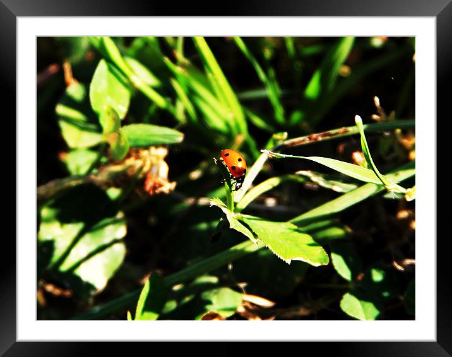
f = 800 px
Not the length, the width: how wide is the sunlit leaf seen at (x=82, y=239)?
2.0 cm.
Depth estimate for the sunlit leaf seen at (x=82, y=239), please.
18.1 cm.
